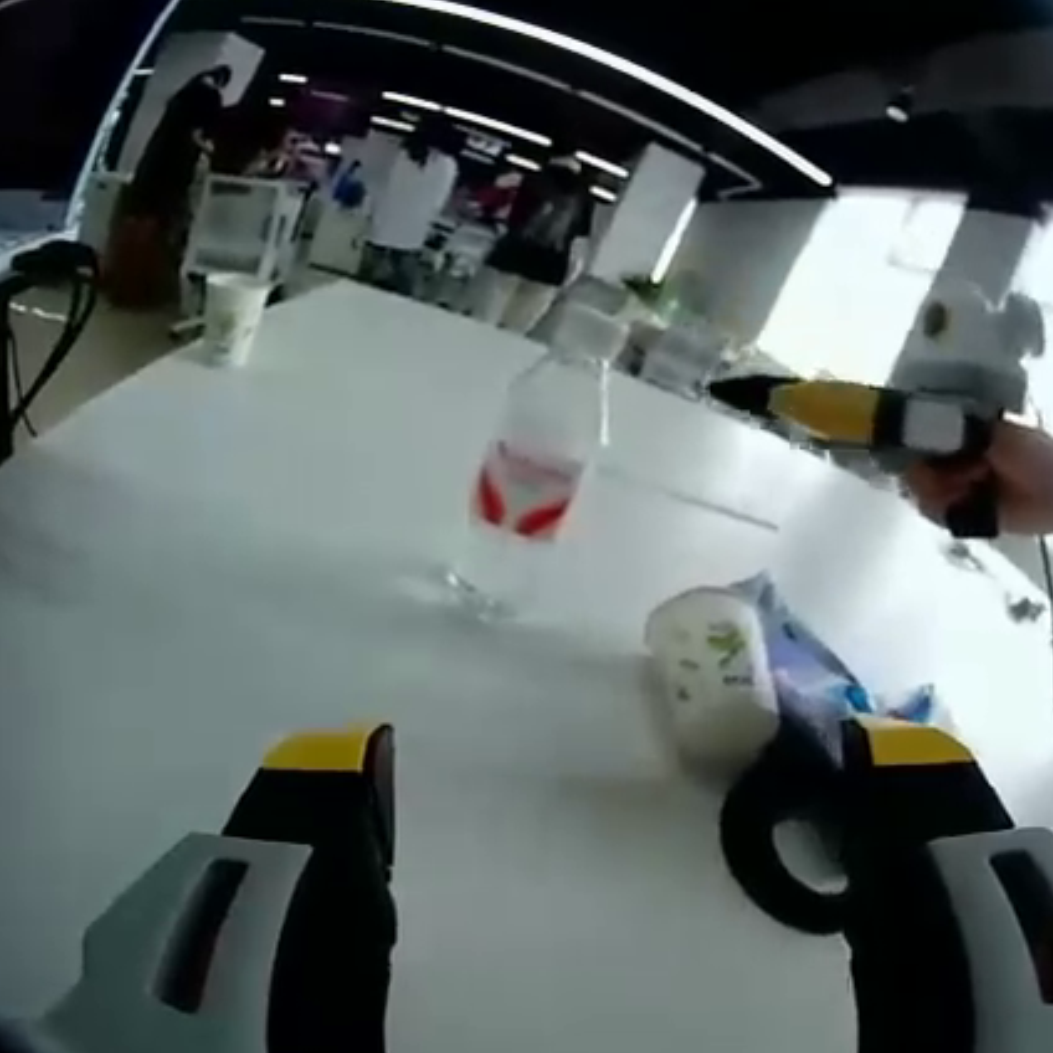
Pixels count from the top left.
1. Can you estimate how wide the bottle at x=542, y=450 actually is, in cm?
about 4.9cm
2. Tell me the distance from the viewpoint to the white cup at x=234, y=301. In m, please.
about 0.383m
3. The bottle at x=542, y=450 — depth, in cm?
about 24.7cm
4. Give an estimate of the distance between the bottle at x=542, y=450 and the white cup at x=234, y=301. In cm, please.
about 38.6cm
